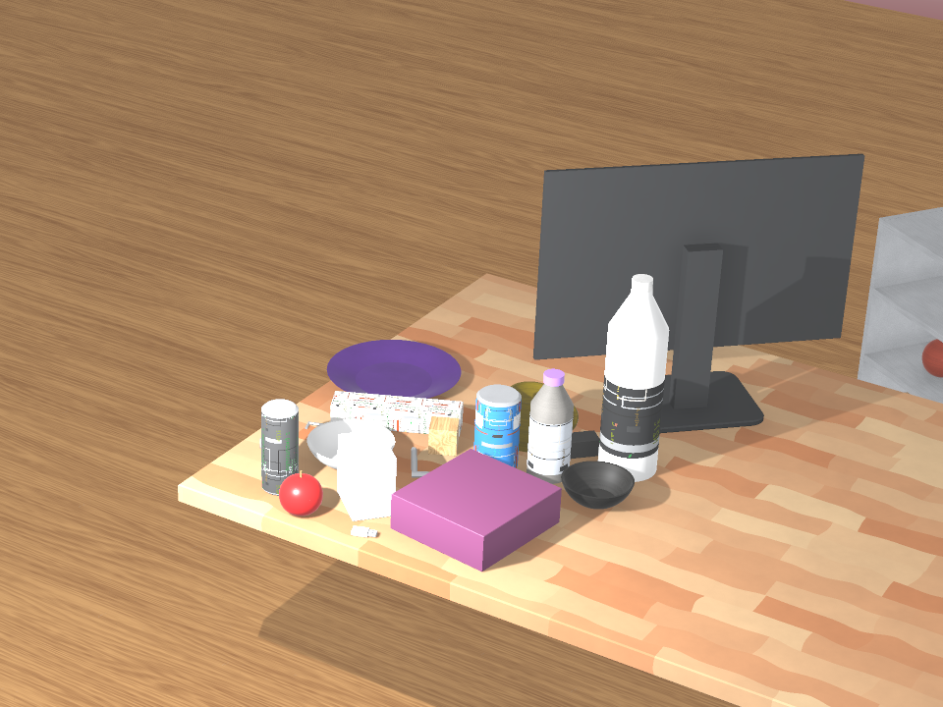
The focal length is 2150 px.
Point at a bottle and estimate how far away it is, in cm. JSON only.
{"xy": [635, 382], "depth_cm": 309.3}
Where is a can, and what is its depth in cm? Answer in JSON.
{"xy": [279, 443], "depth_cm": 305.0}
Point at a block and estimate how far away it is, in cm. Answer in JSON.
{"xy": [584, 444], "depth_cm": 321.6}
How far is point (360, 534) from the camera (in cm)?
300.1
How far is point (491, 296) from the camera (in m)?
3.715
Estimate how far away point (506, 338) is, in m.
3.572
